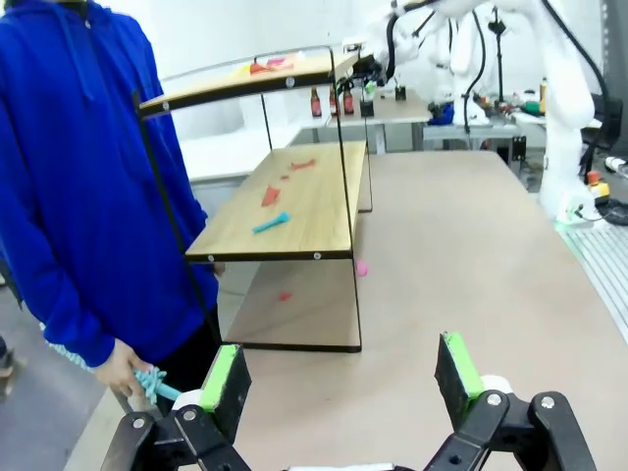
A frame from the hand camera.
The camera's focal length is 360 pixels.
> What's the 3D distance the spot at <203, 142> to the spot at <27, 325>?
1.88 metres.
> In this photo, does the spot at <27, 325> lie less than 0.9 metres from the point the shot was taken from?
No.
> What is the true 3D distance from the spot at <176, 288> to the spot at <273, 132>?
1.14 metres.
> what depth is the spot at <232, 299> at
1.99 metres.
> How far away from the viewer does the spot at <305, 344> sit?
0.47 metres.
